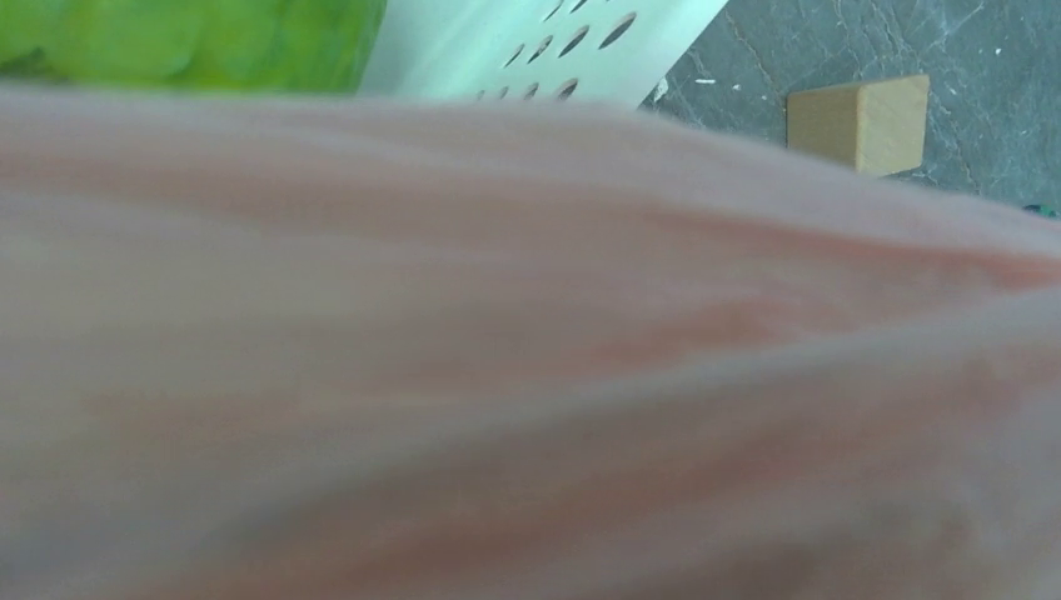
the wooden block width, estimated: 2.8 centimeters.
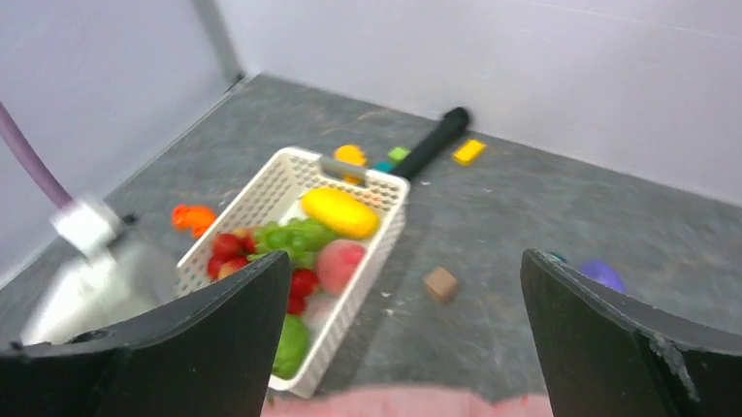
the brown block width, estimated: 4.2 centimeters.
